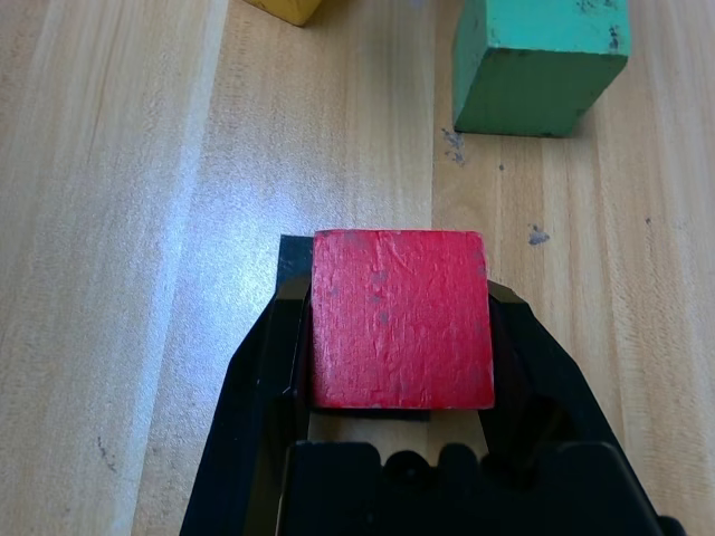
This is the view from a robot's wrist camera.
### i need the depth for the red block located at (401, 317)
10.1 centimeters

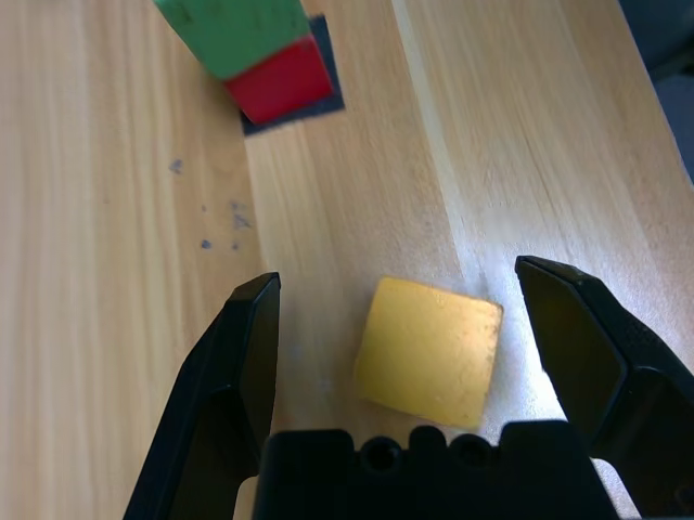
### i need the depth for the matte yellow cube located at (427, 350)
13.1 centimeters

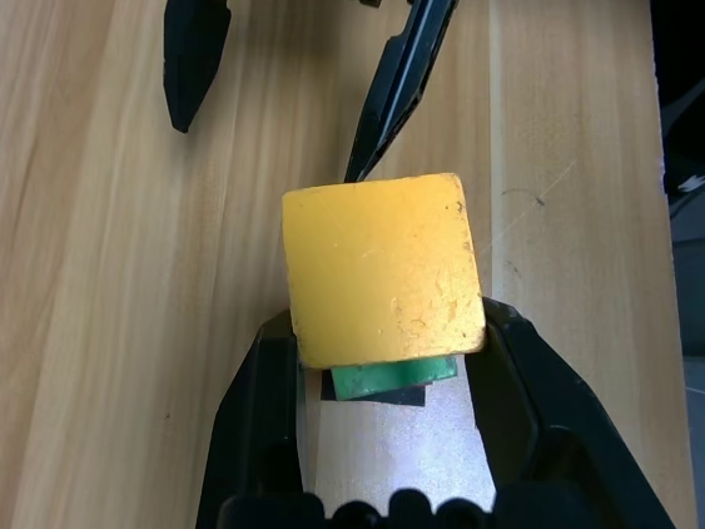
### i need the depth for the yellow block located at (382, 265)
11.2 centimeters

